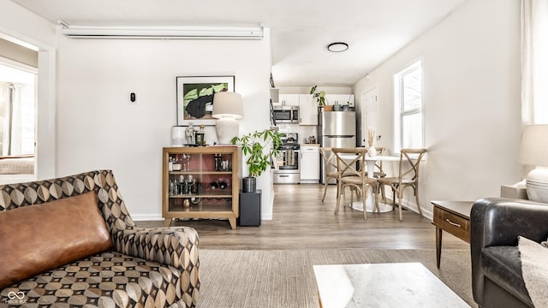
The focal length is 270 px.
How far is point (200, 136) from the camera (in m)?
3.432
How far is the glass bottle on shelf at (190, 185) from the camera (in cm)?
335.2
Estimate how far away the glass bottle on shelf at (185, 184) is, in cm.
333.8
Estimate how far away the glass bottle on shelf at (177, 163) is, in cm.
330.2
